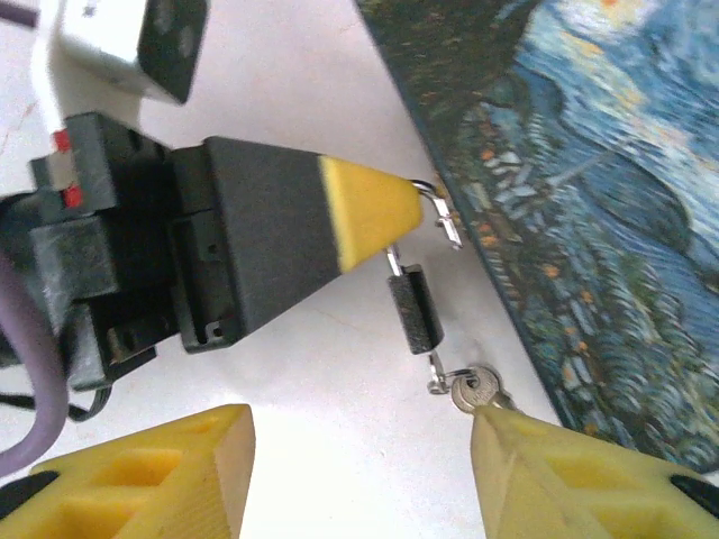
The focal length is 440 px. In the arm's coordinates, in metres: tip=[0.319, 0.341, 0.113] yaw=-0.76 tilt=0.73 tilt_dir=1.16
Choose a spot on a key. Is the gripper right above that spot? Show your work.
Key: pixel (476, 390)
Spot straight below the gripper: (429, 395)
Offset right in the picture ≈ 0.020 m
Offset up in the picture ≈ 0.002 m
Picture right, in the arm's axes = (cos(yaw), sin(yaw)) = (cos(-0.76), sin(-0.76)) = (0.725, -0.689)
Picture up, in the arm's axes = (-sin(yaw), cos(yaw)) = (0.689, 0.725)
Move = offset right × picture right + offset up × picture up = 0.020 × (0.725, -0.689) + 0.002 × (0.689, 0.725) = (0.016, -0.012) m
New position = tip + move = (0.319, 0.341) + (0.016, -0.012) = (0.335, 0.329) m
Distance to move = √(0.016² + (-0.012)²) = 0.02000 m
Lined up (within 0.02 m)? 0.02000 ≥ 0.02, so no
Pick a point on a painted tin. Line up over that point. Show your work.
Painted tin: pixel (584, 191)
Spot straight below the gripper: (429, 395)
Offset right in the picture ≈ 0.051 m
Offset up in the picture ≈ 0.055 m
Picture right, in the arm's axes = (cos(yaw), sin(yaw)) = (cos(-0.76), sin(-0.76)) = (0.725, -0.689)
Picture up, in the arm's axes = (-sin(yaw), cos(yaw)) = (0.689, 0.725)
Move = offset right × picture right + offset up × picture up = 0.051 × (0.725, -0.689) + 0.055 × (0.689, 0.725) = (0.075, 0.005) m
New position = tip + move = (0.319, 0.341) + (0.075, 0.005) = (0.394, 0.346) m
Distance to move = √(0.075² + 0.005²) = 0.075 m
Lined up to begin with (within 0.02 m)? 0.075 ≥ 0.02, so no
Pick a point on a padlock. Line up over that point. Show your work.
Padlock: pixel (413, 312)
Spot straight below the gripper: (429, 395)
Offset right in the picture ≈ 0.001 m
Offset up in the picture ≈ 0.030 m
Picture right, in the arm's axes = (cos(yaw), sin(yaw)) = (cos(-0.76), sin(-0.76)) = (0.725, -0.689)
Picture up, in the arm's axes = (-sin(yaw), cos(yaw)) = (0.689, 0.725)
Move = offset right × picture right + offset up × picture up = 0.001 × (0.725, -0.689) + 0.030 × (0.689, 0.725) = (0.021, 0.021) m
New position = tip + move = (0.319, 0.341) + (0.021, 0.021) = (0.340, 0.362) m
Distance to move = √(0.021² + 0.021²) = 0.030 m
Lined up to begin with (within 0.02 m)? 0.030 ≥ 0.02, so no
